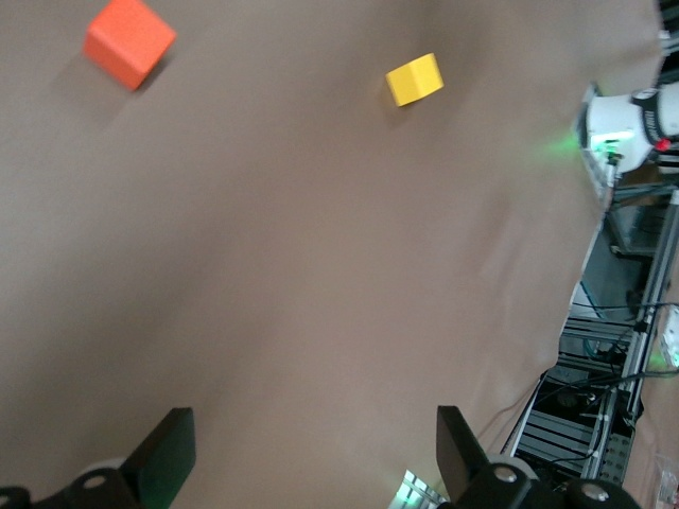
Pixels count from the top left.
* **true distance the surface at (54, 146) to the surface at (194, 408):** 278 mm.
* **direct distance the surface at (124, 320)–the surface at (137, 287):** 32 mm.
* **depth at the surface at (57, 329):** 350 mm.
